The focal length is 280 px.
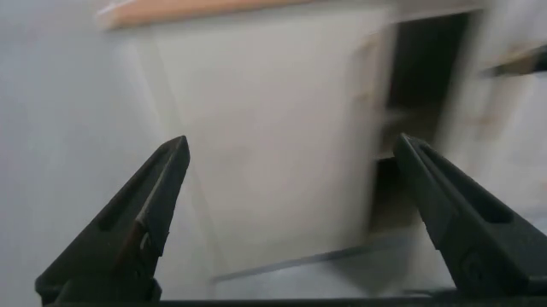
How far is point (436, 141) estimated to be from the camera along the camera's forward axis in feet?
2.072

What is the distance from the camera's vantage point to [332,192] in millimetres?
650

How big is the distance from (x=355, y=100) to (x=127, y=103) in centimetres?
39.0

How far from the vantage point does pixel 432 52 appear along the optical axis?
1.648 ft

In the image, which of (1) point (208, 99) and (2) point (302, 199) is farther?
(2) point (302, 199)

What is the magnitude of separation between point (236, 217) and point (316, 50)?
385mm

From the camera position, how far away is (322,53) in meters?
0.458

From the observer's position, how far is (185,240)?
567 mm

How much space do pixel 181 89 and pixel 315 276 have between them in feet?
2.217

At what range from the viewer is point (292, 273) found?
84.5 centimetres

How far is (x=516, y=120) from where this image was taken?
650 mm

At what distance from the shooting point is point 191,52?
409mm

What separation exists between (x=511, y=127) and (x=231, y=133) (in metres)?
0.668

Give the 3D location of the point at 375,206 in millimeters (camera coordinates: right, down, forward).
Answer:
(268, 131, 725)

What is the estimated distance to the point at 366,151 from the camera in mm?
602

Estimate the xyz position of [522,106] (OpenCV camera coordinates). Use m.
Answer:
(0.573, -0.116, 0.630)

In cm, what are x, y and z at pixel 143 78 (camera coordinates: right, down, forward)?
(-19.4, -11.7, 41.4)

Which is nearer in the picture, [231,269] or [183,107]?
[183,107]

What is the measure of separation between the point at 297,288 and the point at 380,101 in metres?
0.581

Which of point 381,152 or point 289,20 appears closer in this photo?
point 289,20

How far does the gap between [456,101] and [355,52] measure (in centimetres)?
27.6
